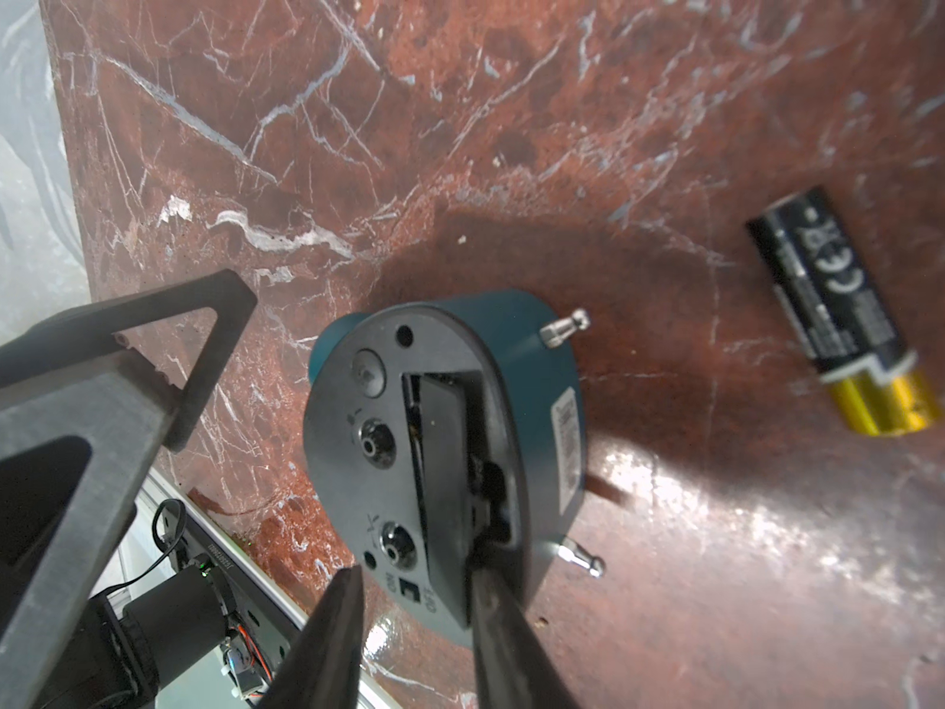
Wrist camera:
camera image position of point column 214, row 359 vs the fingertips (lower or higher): Higher.
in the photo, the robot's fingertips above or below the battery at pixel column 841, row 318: Below.
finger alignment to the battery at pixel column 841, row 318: Right 0.085m and up 0.059m.
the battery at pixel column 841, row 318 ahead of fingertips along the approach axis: 0.013m.
